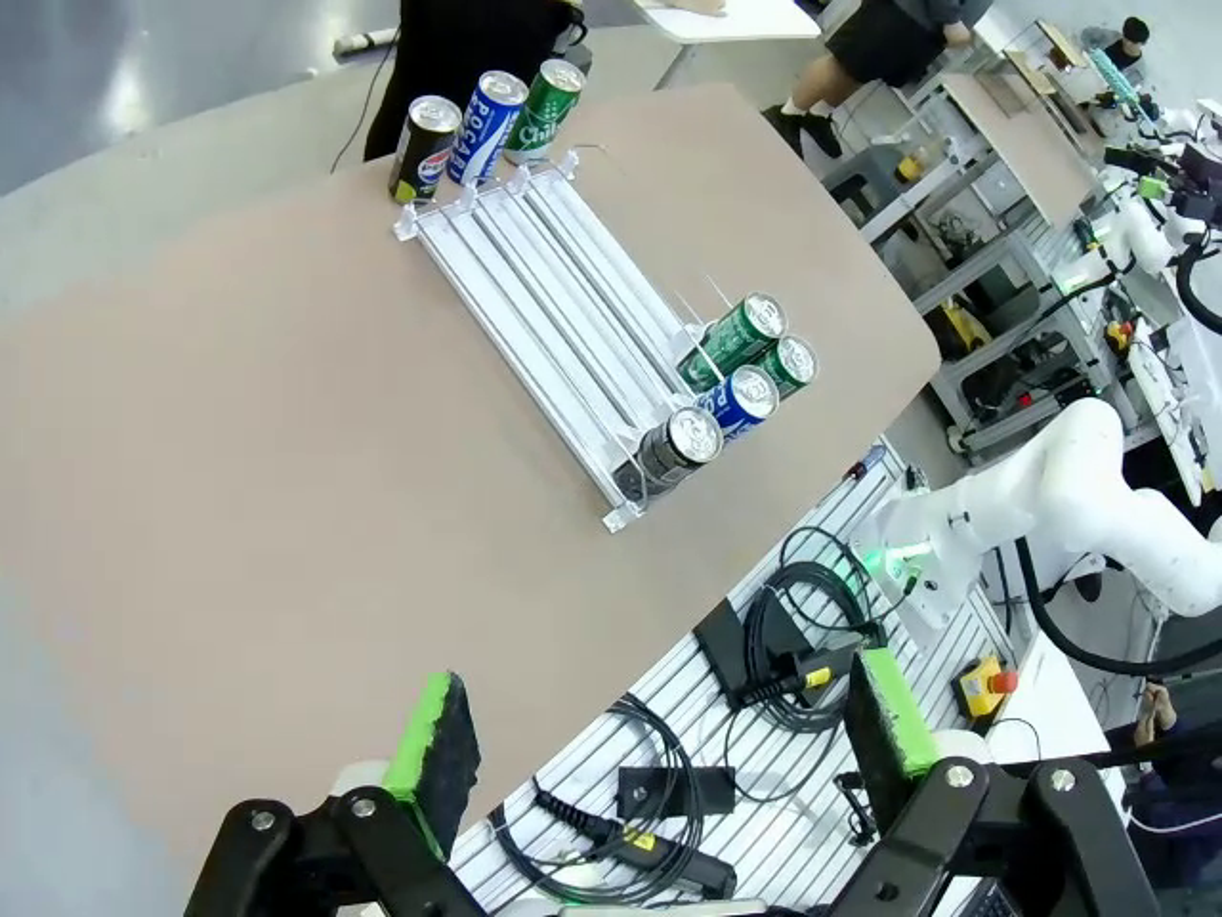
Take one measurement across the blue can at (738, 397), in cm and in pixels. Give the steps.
True size ~ 4.6 cm
Edges: (725, 379), (757, 422)
Size in pixels = sqrt((757 - 725)**2 + (422 - 379)**2) = 54 px
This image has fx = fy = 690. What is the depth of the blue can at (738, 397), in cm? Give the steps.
Depth = focal length * true size / size in pixels = 690 * 4.6 / 54 = 58.8 cm
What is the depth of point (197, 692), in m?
0.45
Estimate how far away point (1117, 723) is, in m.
2.42
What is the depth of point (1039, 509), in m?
0.74
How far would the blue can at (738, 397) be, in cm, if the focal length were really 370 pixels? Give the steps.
Depth = focal length * true size / size in pixels = 370 * 4.6 / 54 = 31.5 cm
